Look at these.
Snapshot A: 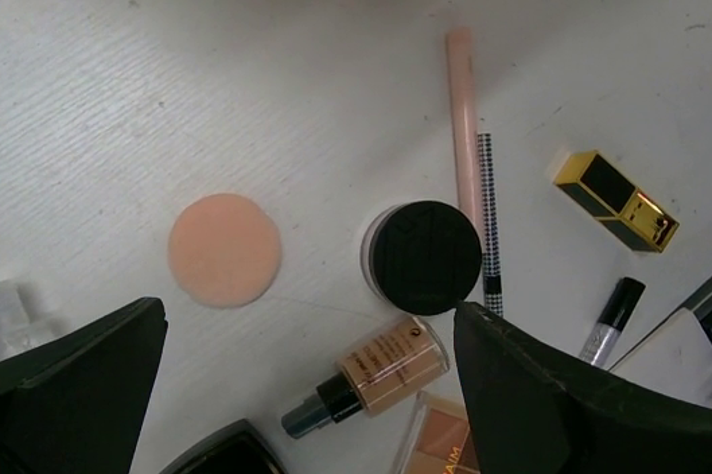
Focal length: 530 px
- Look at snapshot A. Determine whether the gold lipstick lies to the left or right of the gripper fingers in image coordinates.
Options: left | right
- right
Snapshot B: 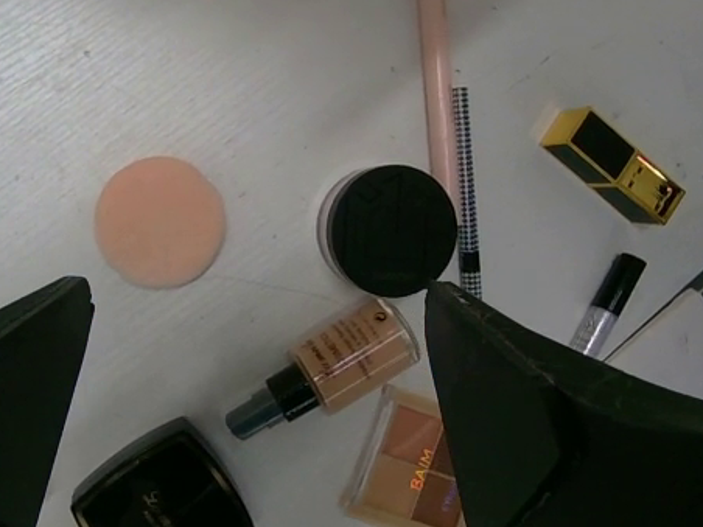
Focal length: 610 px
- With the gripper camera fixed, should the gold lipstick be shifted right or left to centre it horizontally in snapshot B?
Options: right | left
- left
